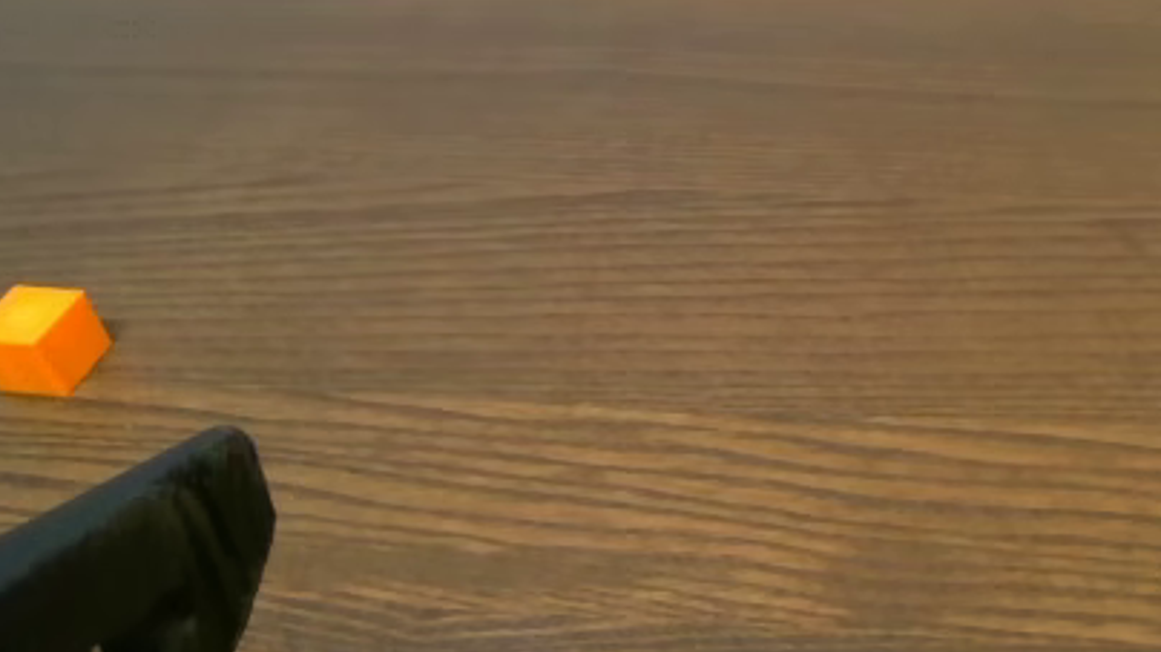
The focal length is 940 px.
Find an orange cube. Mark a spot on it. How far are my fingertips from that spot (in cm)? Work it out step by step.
Where the fingertips would meet: at (717, 488), depth ≈ 9.9 cm
Orange cube: at (35, 340), depth ≈ 30.7 cm
Forward = object depth − fingertip depth = 30.7 − 9.9 = 20.8 cm
Right of the fingertips ≈ -22.3 cm
Down from the fingertips ≈ 1.6 cm
Total distance = √(forward² + right² + down²) = √(20.8² + (-22.3)² + 1.6²) = 30.5 cm
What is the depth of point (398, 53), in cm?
51.7
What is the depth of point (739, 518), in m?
0.279
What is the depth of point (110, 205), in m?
0.408
